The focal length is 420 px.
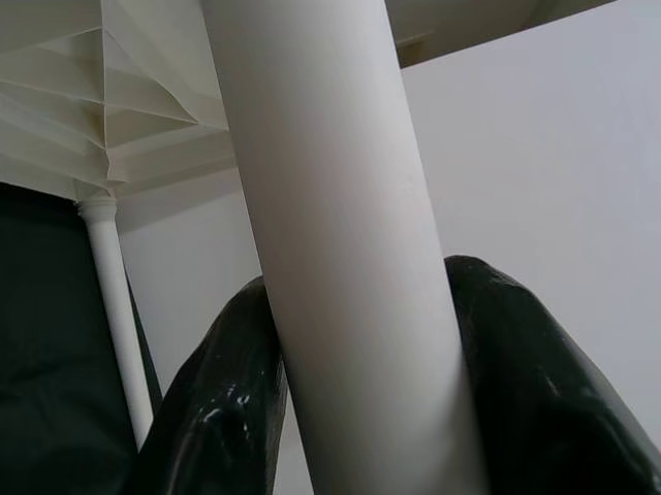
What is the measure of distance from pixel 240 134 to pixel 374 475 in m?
0.06

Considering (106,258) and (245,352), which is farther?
(106,258)

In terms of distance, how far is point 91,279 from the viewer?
0.59m

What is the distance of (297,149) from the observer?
6.6cm

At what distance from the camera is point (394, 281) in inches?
2.57

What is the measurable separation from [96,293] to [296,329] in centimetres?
63.1

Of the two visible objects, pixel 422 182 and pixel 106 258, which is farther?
pixel 106 258

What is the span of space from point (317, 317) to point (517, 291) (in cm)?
3.2

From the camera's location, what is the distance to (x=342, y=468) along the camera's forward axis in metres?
0.07

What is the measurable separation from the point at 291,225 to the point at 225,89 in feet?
0.09

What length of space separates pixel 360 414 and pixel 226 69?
6.0 cm

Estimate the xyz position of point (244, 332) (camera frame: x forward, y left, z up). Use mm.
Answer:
(67, 14, -15)

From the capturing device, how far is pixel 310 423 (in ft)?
0.23

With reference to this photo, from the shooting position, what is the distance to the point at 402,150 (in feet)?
0.23

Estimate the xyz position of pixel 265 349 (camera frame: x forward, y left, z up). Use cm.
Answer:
(6.7, 1.0, -1.7)

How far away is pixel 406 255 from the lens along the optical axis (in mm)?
66

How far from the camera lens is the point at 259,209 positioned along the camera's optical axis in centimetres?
7.1

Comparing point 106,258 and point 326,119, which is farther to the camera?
point 106,258

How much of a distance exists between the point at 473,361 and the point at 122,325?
1.972 feet

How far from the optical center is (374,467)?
0.06 meters

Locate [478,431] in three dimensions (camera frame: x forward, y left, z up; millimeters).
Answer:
(65, -23, -30)
